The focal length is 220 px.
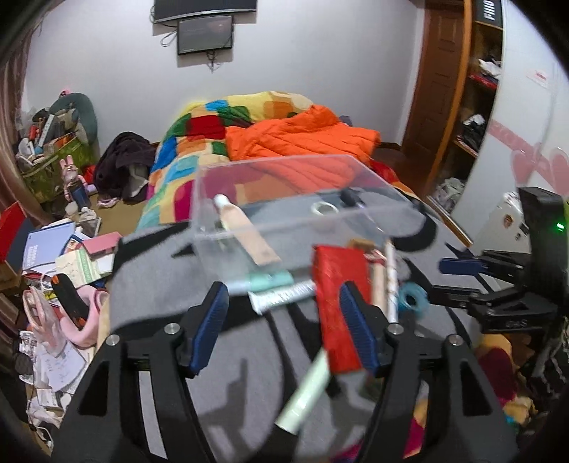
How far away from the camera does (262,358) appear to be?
0.17m

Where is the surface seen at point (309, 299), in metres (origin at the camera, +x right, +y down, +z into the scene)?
(0.026, 0.073, 0.220)

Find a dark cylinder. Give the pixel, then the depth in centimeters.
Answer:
(352, 198), 33.5 centimeters

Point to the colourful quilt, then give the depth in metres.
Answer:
(192, 142), 0.698 metres

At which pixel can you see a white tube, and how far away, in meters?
(280,295), 0.211 meters

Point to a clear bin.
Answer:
(285, 199)

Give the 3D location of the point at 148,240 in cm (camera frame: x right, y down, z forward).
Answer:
(-19.8, 1.5, 27.2)

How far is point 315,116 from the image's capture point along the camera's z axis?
2.245 ft

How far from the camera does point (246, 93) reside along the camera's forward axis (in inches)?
58.00

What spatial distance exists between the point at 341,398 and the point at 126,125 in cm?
194.6

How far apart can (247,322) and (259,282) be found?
0.145 feet

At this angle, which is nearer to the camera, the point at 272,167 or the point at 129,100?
the point at 272,167

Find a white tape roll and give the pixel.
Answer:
(324, 208)

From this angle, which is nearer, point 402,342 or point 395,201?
point 402,342

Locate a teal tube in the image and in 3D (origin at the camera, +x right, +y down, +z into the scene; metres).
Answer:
(270, 280), at (-0.015, 0.052, 0.223)

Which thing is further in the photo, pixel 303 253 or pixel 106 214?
pixel 106 214

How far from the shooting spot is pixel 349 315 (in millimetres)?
94

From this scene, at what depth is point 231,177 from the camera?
318 millimetres

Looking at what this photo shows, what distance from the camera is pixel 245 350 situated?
0.17m

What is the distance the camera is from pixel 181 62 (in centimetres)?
110.7

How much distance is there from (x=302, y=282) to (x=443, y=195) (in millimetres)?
1605

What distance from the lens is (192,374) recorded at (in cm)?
5.9

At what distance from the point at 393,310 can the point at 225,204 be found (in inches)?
10.30
